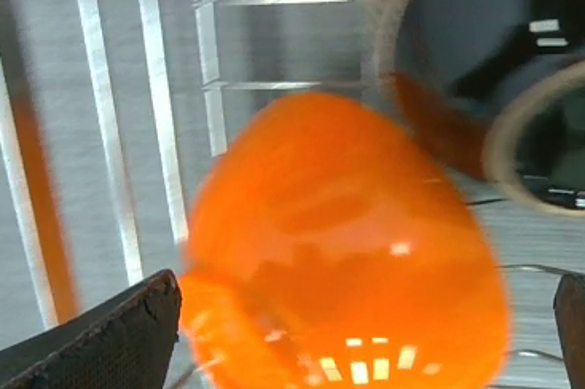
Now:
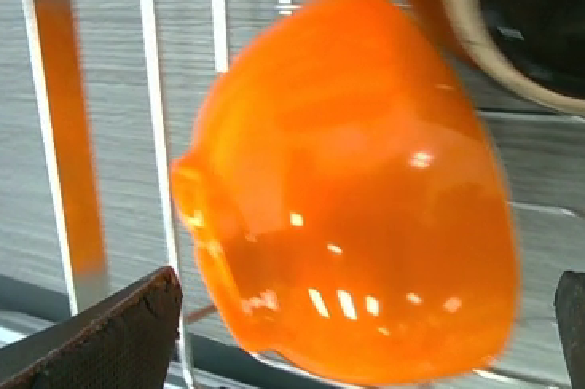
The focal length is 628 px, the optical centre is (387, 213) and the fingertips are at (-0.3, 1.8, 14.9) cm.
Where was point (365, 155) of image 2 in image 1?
[372, 249]
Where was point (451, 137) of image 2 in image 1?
[447, 230]
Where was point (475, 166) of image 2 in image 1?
[472, 253]
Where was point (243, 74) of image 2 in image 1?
[236, 180]
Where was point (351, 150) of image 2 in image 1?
[358, 245]
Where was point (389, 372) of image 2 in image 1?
out of view
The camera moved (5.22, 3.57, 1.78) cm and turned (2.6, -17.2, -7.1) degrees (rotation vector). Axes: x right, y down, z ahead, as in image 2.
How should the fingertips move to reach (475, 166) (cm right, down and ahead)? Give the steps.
Same point in image 1: (472, 253)
Lens distortion: small
With the camera's turn undone = (472, 253) rotated by (-2.6, 17.2, 7.1) degrees = (671, 311)
Shift in x = 671 - 475 = 196 px
Pixels from centre = 671 - 387 = 284 px
Depth = (focal length * move right - pixels from centre * move ahead) / shift = (628 * 5.22 - 284 * 1.78) / 196 = (3278.16 - 505.52) / 196 = 2772.64 / 196 = 14.1 cm
Right of the camera = (x - centre x) * depth / focal length = (475 - 387) * 14.1 / 628 = 2.0 cm
Down from the camera = (y - centre y) * depth / focal length = (166 - 213) * 14.1 / 628 = -1.1 cm
Offset = (right, down, depth) - fingertips = (2.0, -1.1, 14.1) - (-0.3, 1.8, 14.9) = (2.3, -2.9, -0.8) cm
If I closed now, would that point be between the fingertips? no
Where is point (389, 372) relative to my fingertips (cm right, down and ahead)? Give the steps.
Same point in image 1: out of view, so can't triangulate
Estimated depth: about 15.4 cm
Right of the camera = (x - centre x) * depth / focal length = (389 - 387) * 15.4 / 628 = 0.0 cm
Down from the camera = (y - centre y) * depth / focal length = (372 - 213) * 15.4 / 628 = 3.9 cm
Offset = (right, down, depth) - fingertips = (0.0, 3.9, 15.4) - (-0.3, 1.8, 14.9) = (0.3, 2.1, 0.5) cm
If I closed now, would that point be between the fingertips? maybe
